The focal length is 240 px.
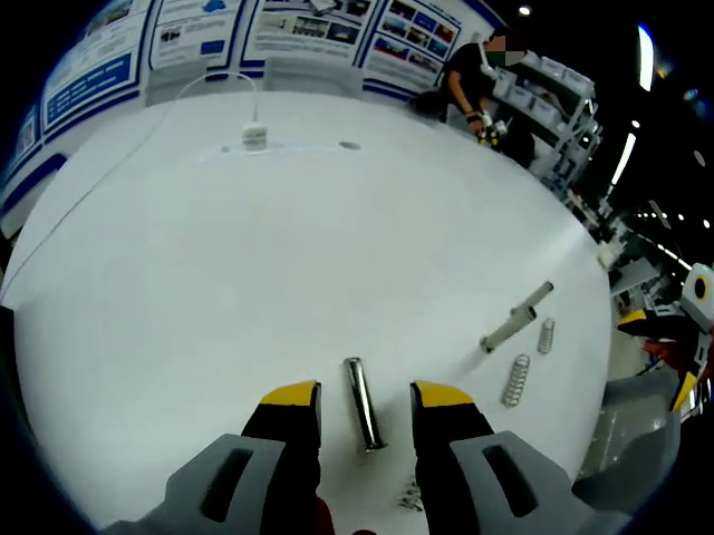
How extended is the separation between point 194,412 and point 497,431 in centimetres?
21.7

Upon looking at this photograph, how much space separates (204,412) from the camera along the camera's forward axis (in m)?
0.098

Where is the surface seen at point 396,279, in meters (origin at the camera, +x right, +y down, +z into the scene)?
(0.031, 0.006, 0.209)

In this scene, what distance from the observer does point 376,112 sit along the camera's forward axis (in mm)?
714

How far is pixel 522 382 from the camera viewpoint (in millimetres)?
162

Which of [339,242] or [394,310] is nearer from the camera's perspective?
[394,310]

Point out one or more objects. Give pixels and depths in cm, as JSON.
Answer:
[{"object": "short grey metal pin", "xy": [357, 385], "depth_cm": 13.0}]

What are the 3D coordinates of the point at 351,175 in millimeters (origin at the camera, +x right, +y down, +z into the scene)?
(-14, -135, 309)

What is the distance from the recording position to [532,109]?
149.5 centimetres

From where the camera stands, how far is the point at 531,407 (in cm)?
15.7

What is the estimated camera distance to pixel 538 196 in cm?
77.1

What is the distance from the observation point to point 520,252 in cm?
33.6

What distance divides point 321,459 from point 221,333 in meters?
0.101

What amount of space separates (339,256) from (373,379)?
108 mm

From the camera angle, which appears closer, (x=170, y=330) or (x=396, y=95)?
(x=170, y=330)

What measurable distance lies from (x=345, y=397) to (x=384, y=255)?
13.5 centimetres

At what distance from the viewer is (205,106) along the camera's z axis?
1.364 feet

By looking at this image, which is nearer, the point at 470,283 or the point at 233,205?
the point at 233,205
